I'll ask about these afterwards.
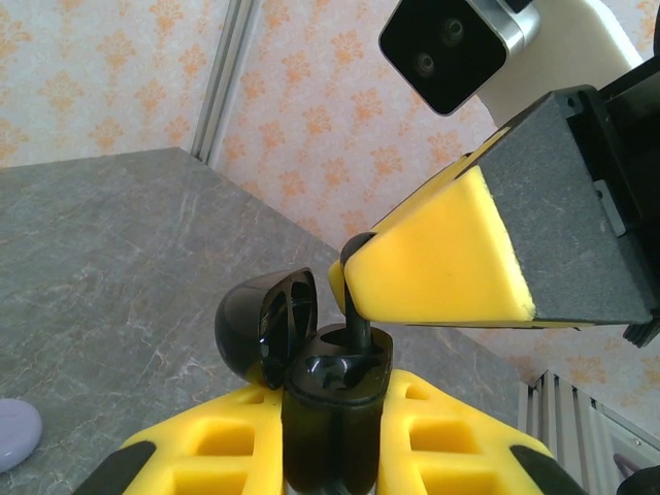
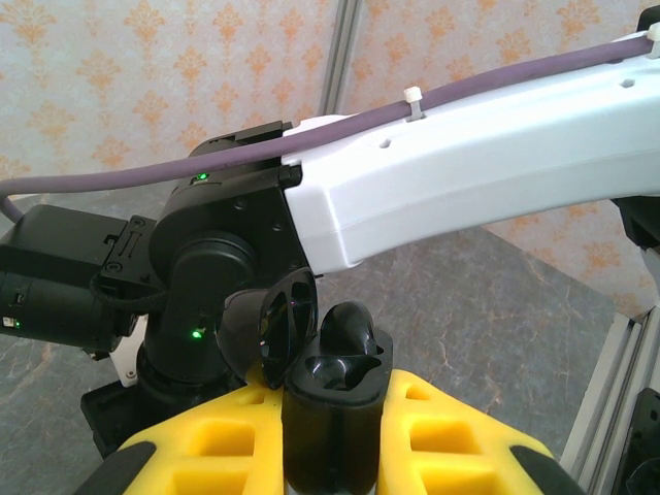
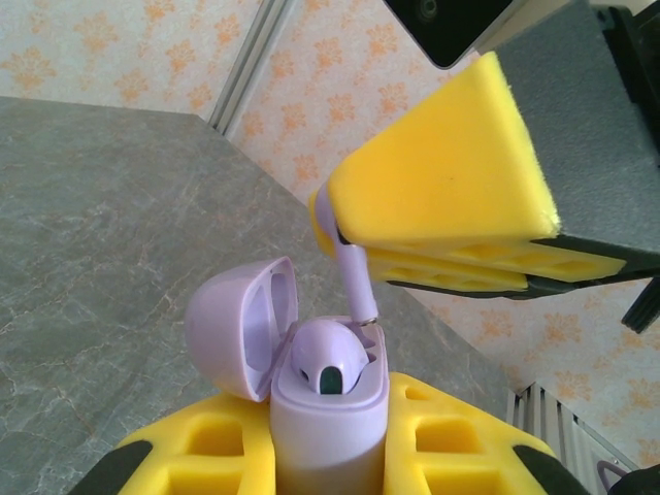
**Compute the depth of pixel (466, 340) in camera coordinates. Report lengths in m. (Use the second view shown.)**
About 0.511 m

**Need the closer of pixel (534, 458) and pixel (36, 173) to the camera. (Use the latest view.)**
Pixel (534, 458)

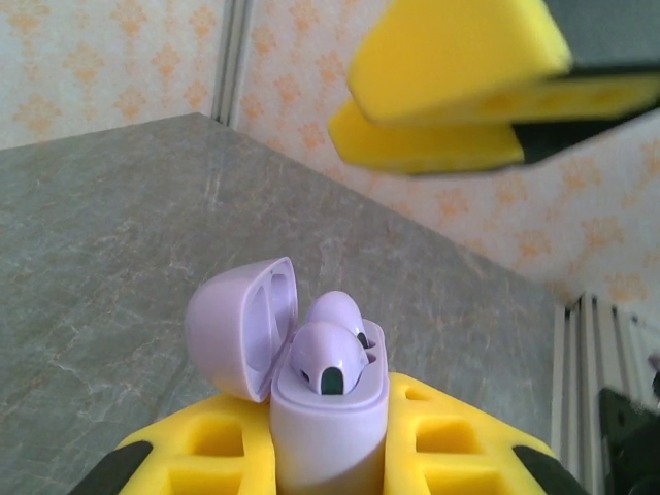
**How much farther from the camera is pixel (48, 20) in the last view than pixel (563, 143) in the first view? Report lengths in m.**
0.396 m

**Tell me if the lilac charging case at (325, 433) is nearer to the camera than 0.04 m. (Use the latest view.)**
No

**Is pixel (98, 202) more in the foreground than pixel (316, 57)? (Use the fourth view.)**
Yes

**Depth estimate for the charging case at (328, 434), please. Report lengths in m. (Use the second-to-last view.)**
About 0.060 m

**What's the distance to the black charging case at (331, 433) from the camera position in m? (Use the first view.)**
About 0.071 m

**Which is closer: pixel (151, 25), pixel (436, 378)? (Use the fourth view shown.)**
Pixel (436, 378)

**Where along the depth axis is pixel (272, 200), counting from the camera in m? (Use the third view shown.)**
About 0.645 m

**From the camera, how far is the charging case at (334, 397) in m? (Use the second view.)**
About 0.072 m

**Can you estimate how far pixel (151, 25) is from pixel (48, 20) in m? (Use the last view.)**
About 0.151 m

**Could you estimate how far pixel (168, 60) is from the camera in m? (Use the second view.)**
About 0.624 m

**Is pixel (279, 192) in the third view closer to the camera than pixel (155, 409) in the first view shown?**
No

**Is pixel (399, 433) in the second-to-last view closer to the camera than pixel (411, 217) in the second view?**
Yes

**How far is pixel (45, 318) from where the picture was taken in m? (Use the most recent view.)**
About 0.334 m

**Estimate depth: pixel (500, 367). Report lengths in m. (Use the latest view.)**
About 0.440 m

